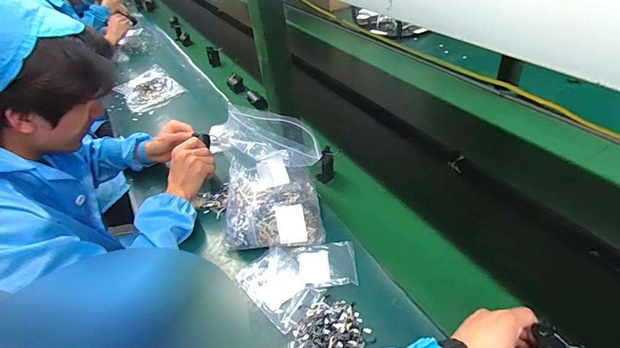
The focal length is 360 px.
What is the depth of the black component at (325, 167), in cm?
80.9
